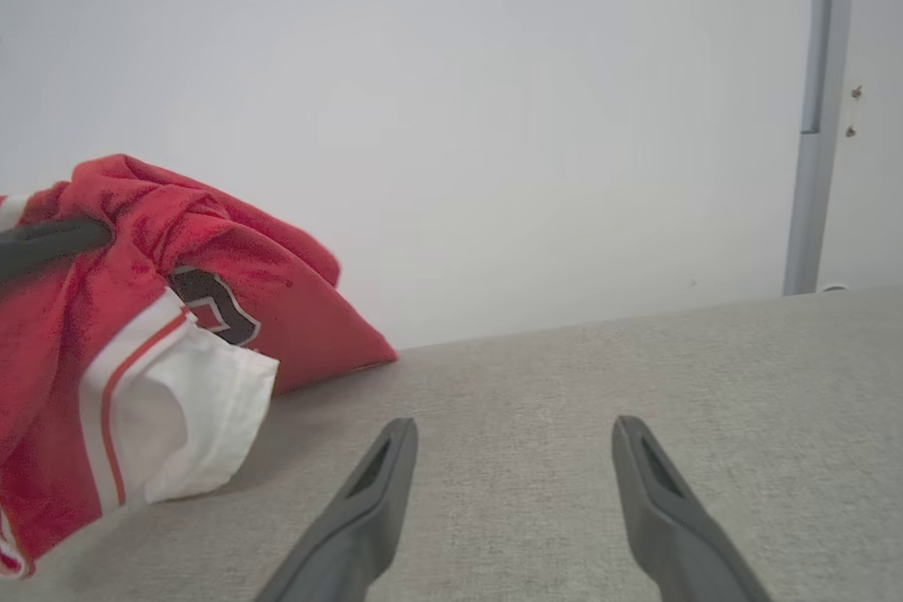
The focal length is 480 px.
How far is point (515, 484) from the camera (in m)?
0.248
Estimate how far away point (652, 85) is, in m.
0.469
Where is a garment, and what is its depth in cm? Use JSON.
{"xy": [77, 320], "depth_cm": 21.5}
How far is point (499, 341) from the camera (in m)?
0.394
